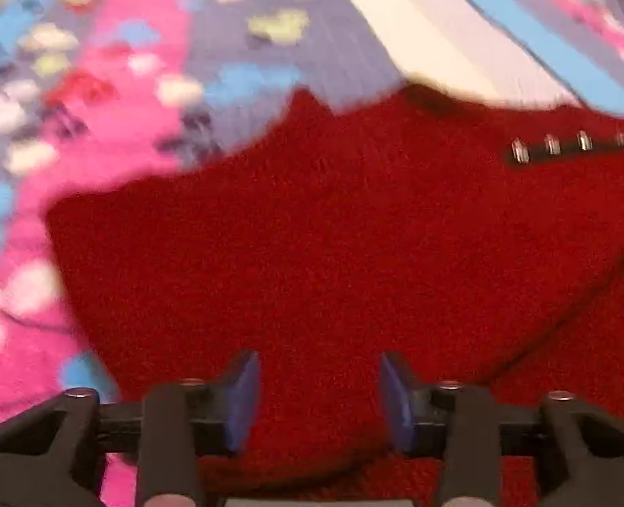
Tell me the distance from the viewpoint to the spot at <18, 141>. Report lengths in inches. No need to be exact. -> 13
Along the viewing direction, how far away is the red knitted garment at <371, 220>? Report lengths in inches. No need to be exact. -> 11
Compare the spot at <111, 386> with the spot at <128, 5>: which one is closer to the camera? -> spot at <111, 386>
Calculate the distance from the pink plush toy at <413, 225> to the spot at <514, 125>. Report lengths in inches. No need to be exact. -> Not in view.
